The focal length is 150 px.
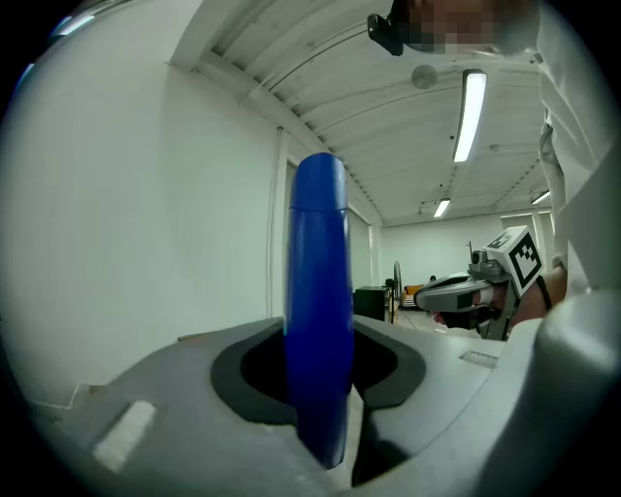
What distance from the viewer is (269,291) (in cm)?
100.6

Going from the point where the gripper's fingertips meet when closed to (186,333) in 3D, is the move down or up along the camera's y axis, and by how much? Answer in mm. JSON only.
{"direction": "down", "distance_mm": 392}

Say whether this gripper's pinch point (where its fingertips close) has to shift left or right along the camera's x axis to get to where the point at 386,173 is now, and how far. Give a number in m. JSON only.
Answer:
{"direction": "right", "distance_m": 1.227}

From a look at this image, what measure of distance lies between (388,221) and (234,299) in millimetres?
4542

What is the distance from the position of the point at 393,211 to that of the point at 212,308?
4181 mm

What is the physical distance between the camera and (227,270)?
79.1cm

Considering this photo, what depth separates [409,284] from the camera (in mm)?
3692

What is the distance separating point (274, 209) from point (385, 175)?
210.5 cm

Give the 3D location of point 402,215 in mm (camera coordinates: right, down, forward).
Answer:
(2638, -895, 3852)

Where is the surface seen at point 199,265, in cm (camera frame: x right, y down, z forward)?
(-59.7, 10.1, 66.3)

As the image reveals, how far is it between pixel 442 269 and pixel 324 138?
4.378m

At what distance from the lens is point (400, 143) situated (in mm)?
1475

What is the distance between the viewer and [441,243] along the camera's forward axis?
3378 mm

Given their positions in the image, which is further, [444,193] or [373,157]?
[444,193]

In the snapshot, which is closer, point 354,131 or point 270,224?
point 270,224

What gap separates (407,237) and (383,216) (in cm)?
94.0

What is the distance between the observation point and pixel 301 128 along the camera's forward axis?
4.265 feet

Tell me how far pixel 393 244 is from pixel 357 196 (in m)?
2.326

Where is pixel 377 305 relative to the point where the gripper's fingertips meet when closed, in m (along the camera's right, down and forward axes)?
(0.835, 0.701, 1.599)

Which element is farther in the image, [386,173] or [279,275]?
[386,173]

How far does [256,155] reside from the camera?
3.308 feet

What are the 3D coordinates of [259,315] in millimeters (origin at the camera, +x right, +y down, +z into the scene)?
(-363, 482, 926)

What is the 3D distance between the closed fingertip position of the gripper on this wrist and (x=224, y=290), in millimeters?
854

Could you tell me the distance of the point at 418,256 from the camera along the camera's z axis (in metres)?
3.680

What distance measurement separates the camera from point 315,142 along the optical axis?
4.922 ft

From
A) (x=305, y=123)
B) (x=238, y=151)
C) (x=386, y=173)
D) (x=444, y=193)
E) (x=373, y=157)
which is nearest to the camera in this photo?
(x=238, y=151)

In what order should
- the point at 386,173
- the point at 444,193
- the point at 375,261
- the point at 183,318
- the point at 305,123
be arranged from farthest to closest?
the point at 375,261 > the point at 444,193 > the point at 386,173 > the point at 305,123 > the point at 183,318
